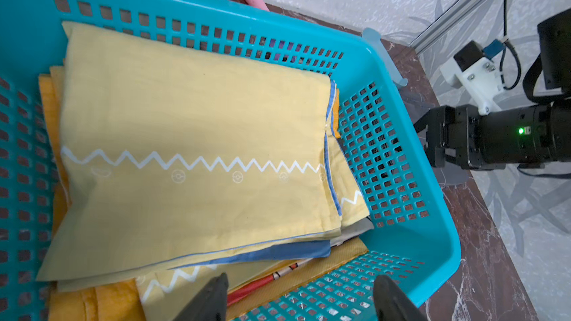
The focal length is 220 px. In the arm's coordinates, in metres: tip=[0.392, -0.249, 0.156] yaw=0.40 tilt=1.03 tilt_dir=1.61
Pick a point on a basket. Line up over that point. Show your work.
Basket: at (378, 176)
Going straight down, the gripper lands at: (231, 283)
Error right in the image ≈ 0.168 m
Error up in the image ≈ 0.113 m
Image right, in the arm's axes = (cos(yaw), sin(yaw)) = (cos(0.40), sin(0.40)) = (0.921, 0.389)
Image up, in the arm's axes = (-sin(yaw), cos(yaw)) = (-0.389, 0.921)
Move = error right × image right + error up × image up = 0.168 × (0.921, 0.389) + 0.113 × (-0.389, 0.921) = (0.111, 0.169) m
New position = tip + move = (0.392, -0.249) + (0.111, 0.169) = (0.503, -0.080) m
Length of the move = √(0.111² + 0.169²) = 0.202 m
Lined up to begin with (within 0.02 m)? 0.202 ≥ 0.02, so no
